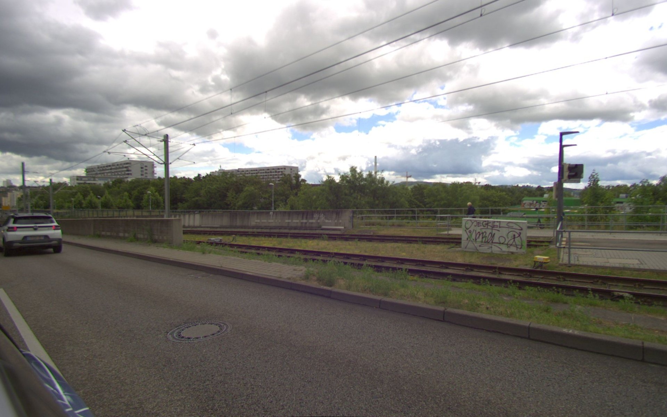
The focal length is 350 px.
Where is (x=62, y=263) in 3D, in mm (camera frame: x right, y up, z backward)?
(-8436, -1736, -11010)

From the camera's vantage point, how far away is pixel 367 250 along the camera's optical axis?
14.6 meters

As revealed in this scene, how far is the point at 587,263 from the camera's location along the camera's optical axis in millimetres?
9444

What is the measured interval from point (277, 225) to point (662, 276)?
2232 centimetres

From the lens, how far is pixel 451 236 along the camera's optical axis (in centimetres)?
1828

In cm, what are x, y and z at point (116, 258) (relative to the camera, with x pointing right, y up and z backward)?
(-748, -175, -1224)

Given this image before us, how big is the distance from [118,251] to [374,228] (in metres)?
15.3

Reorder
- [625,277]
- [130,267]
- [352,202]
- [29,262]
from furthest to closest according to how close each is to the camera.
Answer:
1. [352,202]
2. [29,262]
3. [130,267]
4. [625,277]

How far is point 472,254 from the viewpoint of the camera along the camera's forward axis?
1244cm

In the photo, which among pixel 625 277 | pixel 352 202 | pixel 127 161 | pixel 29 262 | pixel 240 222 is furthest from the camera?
pixel 352 202

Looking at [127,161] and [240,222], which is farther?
[240,222]

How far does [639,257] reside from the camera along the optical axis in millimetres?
9924

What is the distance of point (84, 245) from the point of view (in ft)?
52.8

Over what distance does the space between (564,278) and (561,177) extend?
5.49 m

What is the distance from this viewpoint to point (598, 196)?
22.2 m

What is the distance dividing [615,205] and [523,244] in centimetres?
1352

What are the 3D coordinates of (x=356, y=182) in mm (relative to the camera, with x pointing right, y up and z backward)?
(2655, 2232, -32549)

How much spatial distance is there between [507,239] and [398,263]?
4.56m

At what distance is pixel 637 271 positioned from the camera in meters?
8.63

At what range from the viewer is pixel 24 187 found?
123 feet

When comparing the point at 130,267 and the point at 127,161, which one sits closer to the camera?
the point at 130,267

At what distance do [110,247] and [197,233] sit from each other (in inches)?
629

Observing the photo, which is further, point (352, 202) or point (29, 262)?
point (352, 202)
